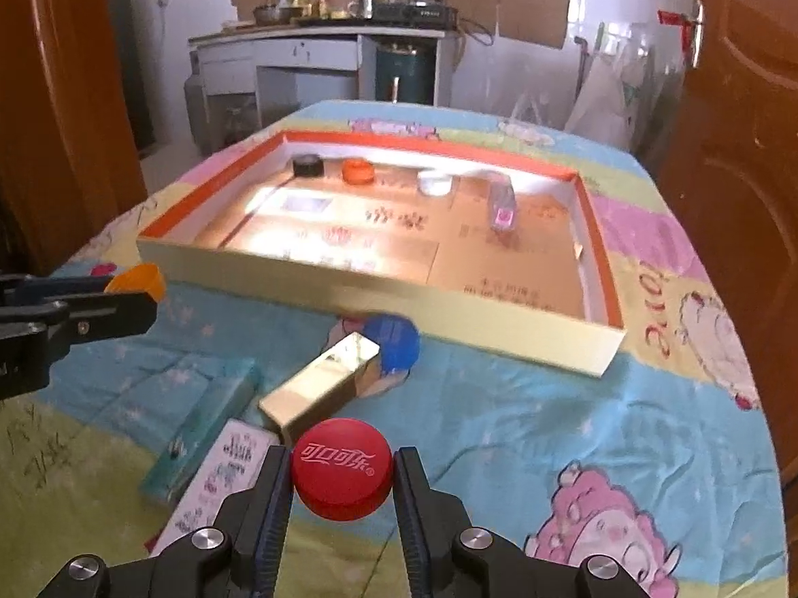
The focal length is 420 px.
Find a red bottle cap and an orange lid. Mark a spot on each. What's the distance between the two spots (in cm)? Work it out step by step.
Red bottle cap: at (340, 459), depth ≈ 11.6 cm
Orange lid: at (143, 278), depth ≈ 17.6 cm
Gap in the image plane ≈ 11.1 cm
Depth gap = 17.6 − 11.6 = 6.0 cm
Straight-line distance = √(gap in the image plane² + depth gap²) = √(11.1² + 6.0²) = 12.6 cm
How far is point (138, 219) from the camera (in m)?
0.328
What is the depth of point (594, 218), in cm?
25.7
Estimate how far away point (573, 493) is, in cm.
15.4
